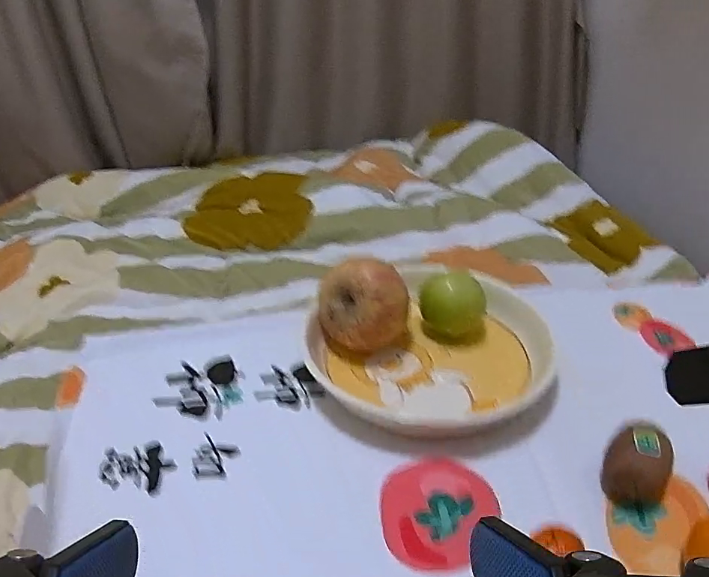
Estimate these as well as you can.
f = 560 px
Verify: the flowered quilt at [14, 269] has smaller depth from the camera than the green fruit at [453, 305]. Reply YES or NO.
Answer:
NO
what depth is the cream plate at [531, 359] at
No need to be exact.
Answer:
43 cm
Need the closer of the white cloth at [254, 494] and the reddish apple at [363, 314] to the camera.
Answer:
the white cloth
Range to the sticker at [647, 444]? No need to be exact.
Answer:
32 cm
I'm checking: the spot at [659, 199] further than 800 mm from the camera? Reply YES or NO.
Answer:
YES
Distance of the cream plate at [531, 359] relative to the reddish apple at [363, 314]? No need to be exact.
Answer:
14 cm
